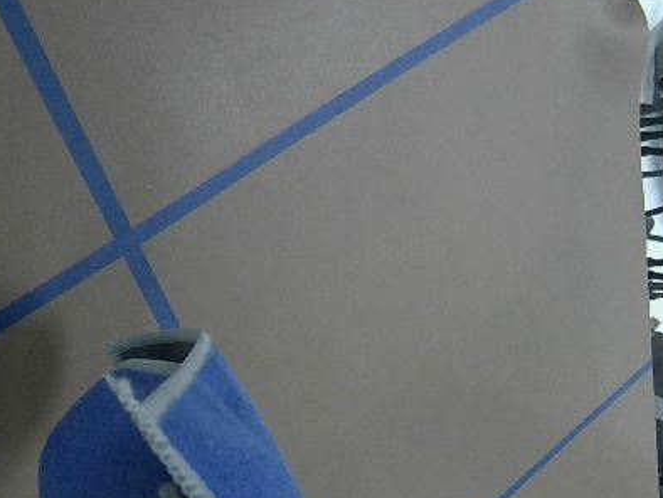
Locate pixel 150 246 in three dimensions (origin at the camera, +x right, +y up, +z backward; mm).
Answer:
(-91, 1, -387)

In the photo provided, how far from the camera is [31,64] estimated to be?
0.33 m

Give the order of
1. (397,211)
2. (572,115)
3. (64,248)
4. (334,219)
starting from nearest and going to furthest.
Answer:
(64,248), (334,219), (397,211), (572,115)

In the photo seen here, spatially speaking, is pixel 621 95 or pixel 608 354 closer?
pixel 621 95

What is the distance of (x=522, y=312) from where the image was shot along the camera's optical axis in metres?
0.60

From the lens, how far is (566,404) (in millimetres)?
687

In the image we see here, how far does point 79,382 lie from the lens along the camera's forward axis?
38.4 cm

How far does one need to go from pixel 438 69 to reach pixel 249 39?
0.13m

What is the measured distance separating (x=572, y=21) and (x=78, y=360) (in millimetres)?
386

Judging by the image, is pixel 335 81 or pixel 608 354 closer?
pixel 335 81

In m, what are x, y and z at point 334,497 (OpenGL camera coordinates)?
(0.002, -0.170, -0.533)

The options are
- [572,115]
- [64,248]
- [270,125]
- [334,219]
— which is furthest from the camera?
[572,115]

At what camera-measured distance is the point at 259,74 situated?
39.9 centimetres

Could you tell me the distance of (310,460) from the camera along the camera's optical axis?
1.663 feet

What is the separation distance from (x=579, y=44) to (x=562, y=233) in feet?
0.46

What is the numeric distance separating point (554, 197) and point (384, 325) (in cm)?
17.0

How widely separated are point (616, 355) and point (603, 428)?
0.08m

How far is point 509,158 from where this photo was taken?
21.27 inches

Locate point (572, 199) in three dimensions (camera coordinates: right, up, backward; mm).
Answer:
(180, 37, -600)

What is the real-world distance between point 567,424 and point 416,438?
195 millimetres

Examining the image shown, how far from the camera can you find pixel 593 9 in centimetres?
54.8

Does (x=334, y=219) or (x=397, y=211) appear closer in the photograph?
(x=334, y=219)

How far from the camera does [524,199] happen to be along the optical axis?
1.851 feet
